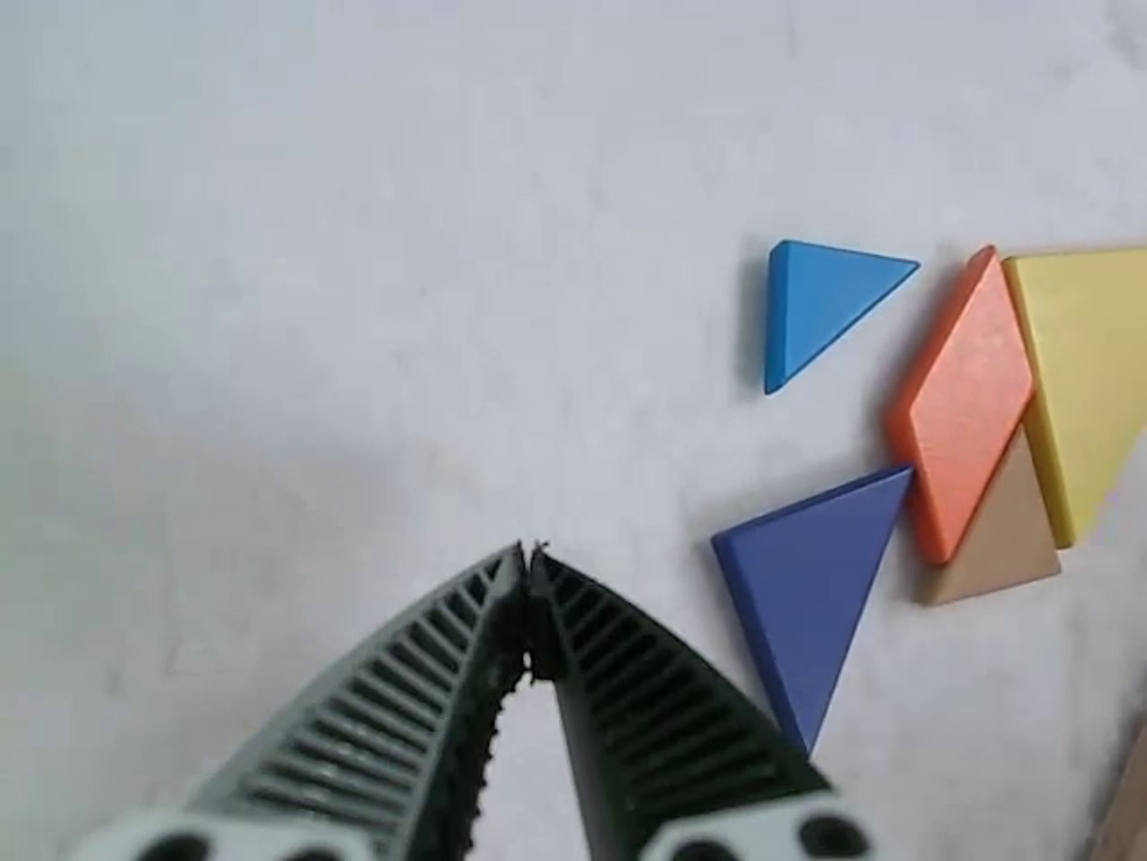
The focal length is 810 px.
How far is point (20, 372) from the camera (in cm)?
15.0
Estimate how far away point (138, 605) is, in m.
0.148
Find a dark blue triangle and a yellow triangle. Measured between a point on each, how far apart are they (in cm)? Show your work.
Dark blue triangle: pixel (816, 582), depth ≈ 16.4 cm
Yellow triangle: pixel (1085, 377), depth ≈ 18.3 cm
Gap in the image plane ≈ 7.9 cm
Depth gap = 18.3 - 16.4 = 1.9 cm
Distance = sqrt(gap in the image plane^2 + depth gap^2) = sqrt(7.9^2 + 1.9^2) = 8.1 cm
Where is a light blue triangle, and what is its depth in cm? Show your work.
Pixel: (823, 305)
Edge pixels: (773, 247), (847, 333)
Apparent span = sqrt((847 - 773)^2 + (333 - 247)^2) = 113 px
True span ≈ 2.4 cm
Depth = focal length * true span / apparent span = 810 * 2.4 / 113 = 17.2 cm
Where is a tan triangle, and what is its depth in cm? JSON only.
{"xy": [1002, 540], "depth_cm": 17.4}
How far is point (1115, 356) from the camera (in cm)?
18.6
